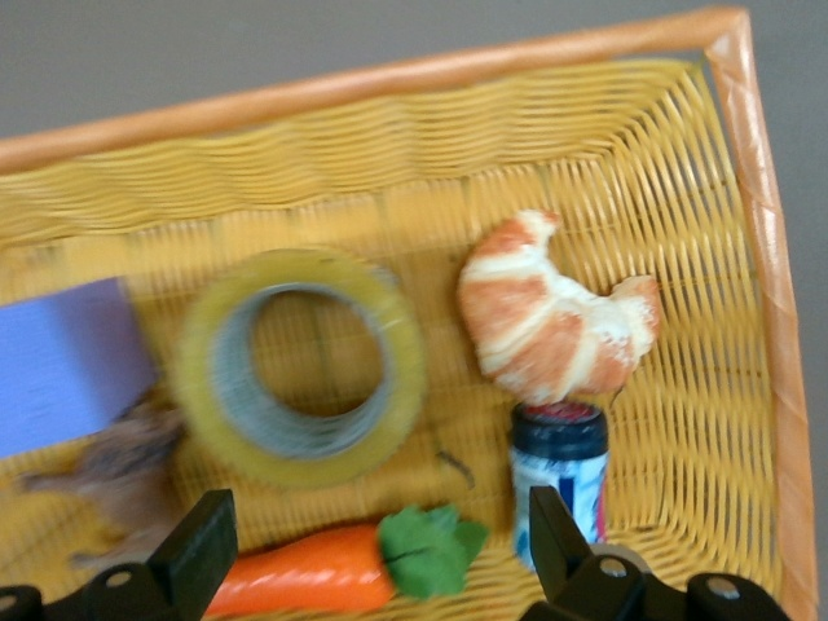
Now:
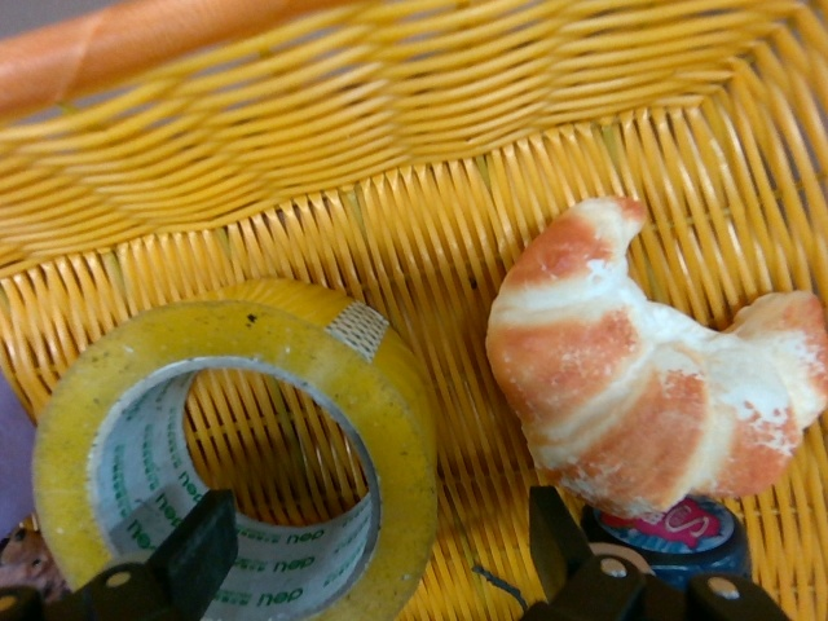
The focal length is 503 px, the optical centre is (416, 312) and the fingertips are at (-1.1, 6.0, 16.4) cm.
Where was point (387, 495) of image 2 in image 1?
[395, 374]
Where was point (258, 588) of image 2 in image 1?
[302, 441]
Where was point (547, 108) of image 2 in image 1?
[505, 153]
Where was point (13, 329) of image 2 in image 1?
[141, 264]
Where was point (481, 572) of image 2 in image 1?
[443, 457]
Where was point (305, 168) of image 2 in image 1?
[352, 176]
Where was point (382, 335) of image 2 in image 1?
[395, 285]
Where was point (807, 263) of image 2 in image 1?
[654, 260]
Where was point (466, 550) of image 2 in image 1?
[434, 441]
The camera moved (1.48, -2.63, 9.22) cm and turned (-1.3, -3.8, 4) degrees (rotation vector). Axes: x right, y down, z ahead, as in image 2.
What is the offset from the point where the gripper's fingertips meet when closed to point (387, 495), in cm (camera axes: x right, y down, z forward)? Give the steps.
In image 1: (395, 374)
Lens distortion: small
Corrected for the turn = (395, 374) rotated by (1.3, 3.8, -4) degrees = (432, 363)
Disparity in y = 363 - 495 = -132 px
Pixels from centre = 363 - 312 = 51 px
Depth = (focal length * move down - pixels from centre * move ahead) / disparity = (503 * (-2.63) - 51 * 9.22) / (-132) = (-1322.89 - 470.22) / (-132) = -1793.11 / (-132) = 13.6 cm
Right of the camera = (x - centre x) * depth / focal length = (387 - 416) * 13.6 / 503 = -0.8 cm
Down from the camera = (y - centre y) * depth / focal length = (495 - 312) * 13.6 / 503 = 4.9 cm
Offset = (right, down, depth) - fingertips = (-0.8, 4.9, 13.6) - (-1.1, 6.0, 16.4) = (0.3, -1.1, -2.8) cm
Between the fingers? maybe
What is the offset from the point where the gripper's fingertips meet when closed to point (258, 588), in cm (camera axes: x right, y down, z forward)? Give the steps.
In image 1: (302, 441)
Lens distortion: small
Corrected for the turn = (302, 441) rotated by (1.3, 3.8, -4) degrees = (346, 434)
Disparity in y = 434 - 588 = -154 px
Pixels from centre = 434 - 312 = 122 px
Depth = (focal length * move down - pixels from centre * move ahead) / disparity = (503 * (-2.63) - 122 * 9.22) / (-154) = (-1322.89 - 1124.84) / (-154) = -2447.73 / (-154) = 15.9 cm
Right of the camera = (x - centre x) * depth / focal length = (258 - 416) * 15.9 / 503 = -5.0 cm
Down from the camera = (y - centre y) * depth / focal length = (588 - 312) * 15.9 / 503 = 8.7 cm
Offset = (right, down, depth) - fingertips = (-5.0, 8.7, 15.9) - (-1.1, 6.0, 16.4) = (-3.9, 2.7, -0.5) cm
Between the fingers? no
